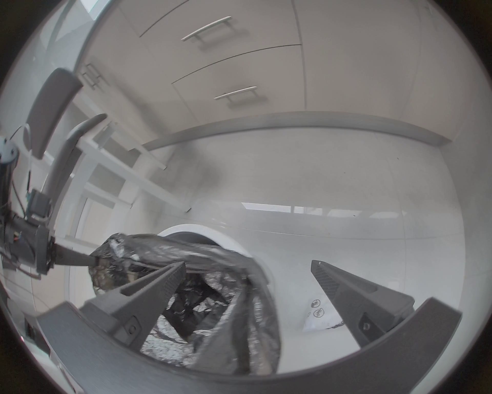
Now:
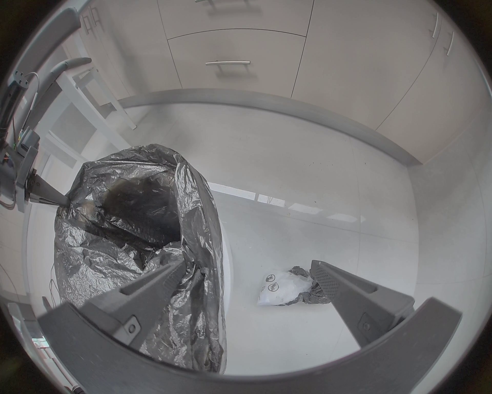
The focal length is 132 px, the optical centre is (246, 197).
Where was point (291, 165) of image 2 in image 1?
[322, 180]
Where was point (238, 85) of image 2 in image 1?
[252, 110]
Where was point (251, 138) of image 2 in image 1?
[276, 160]
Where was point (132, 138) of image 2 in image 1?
[164, 178]
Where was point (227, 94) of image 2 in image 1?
[243, 121]
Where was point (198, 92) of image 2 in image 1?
[216, 125]
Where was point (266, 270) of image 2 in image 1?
[311, 295]
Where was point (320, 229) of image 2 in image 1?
[363, 243]
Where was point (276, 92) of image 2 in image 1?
[290, 108]
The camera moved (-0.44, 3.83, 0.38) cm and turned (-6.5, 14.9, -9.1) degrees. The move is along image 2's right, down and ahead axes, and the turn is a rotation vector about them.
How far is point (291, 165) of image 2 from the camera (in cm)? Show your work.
Same point in image 1: (322, 180)
Lens distortion: too large to triangulate
Depth by eye ≈ 42.9 cm
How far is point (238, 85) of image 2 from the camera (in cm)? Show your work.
Same point in image 1: (252, 110)
Lens distortion: too large to triangulate
Depth by eye ≈ 40.1 cm
